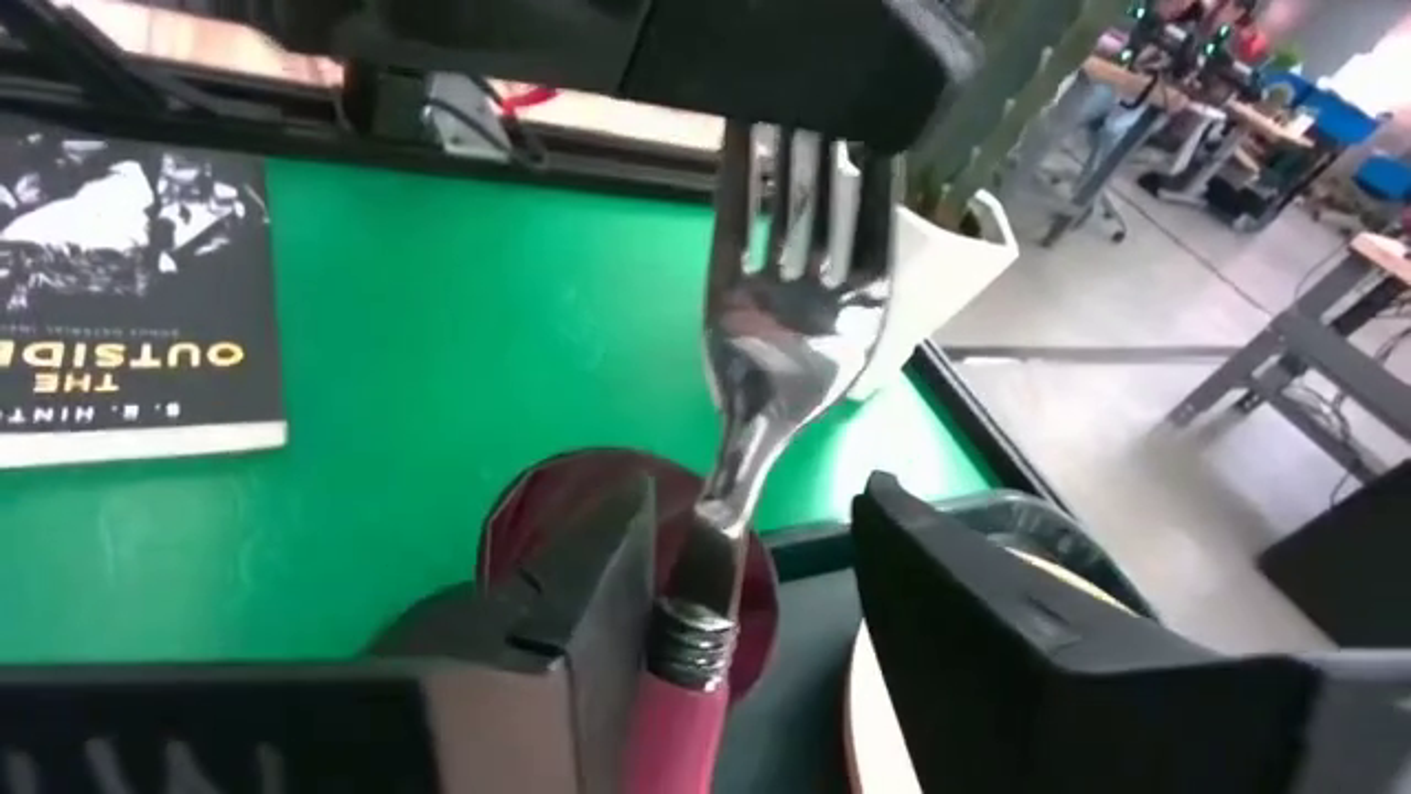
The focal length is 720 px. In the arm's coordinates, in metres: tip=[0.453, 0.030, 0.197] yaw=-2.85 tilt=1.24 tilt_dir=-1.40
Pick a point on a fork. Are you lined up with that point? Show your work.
Fork: pixel (790, 320)
Where the gripper would land if lowered straight down: (771, 517)
Gap right in the picture ~ -0.009 m (as if seen from straight overhead; perspective puts the point's pixel right of the landing spot)
Gap up in the picture ~ 0.007 m
Picture right, in the arm's axes = (cos(yaw), sin(yaw)) = (cos(-2.85), sin(-2.85)) = (-0.958, -0.287)
Picture up, in the arm's axes = (-sin(yaw), cos(yaw)) = (0.287, -0.958)
Move = gap right * picture right + gap up * picture up = -0.009 * (-0.958, -0.287) + 0.007 * (0.287, -0.958) = (0.011, -0.004) m
Target = tip + move = (0.453, 0.030) + (0.011, -0.004) = (0.464, 0.026) m
Distance to move = sqrt(0.011**2 + (-0.004)**2) = 0.012 m
Lined up (within 0.02 m)? 0.012 < 0.02, so yes
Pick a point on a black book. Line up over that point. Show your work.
Black book: pixel (139, 340)
Where the gripper would land if lowered straight down: (771, 517)
Gap right in the picture ~ -0.211 m
Gap up in the picture ~ 0.182 m
Picture right, in the arm's axes = (cos(yaw), sin(yaw)) = (cos(-2.85), sin(-2.85)) = (-0.958, -0.287)
Picture up, in the arm's axes = (-sin(yaw), cos(yaw)) = (0.287, -0.958)
Move = gap right * picture right + gap up * picture up = -0.211 * (-0.958, -0.287) + 0.182 * (0.287, -0.958) = (0.254, -0.114) m
Target = tip + move = (0.453, 0.030) + (0.254, -0.114) = (0.707, -0.084) m
Distance to move = sqrt(0.254**2 + (-0.114)**2) = 0.278 m
Lined up already (within 0.02 m)? 0.278 >= 0.02, so no
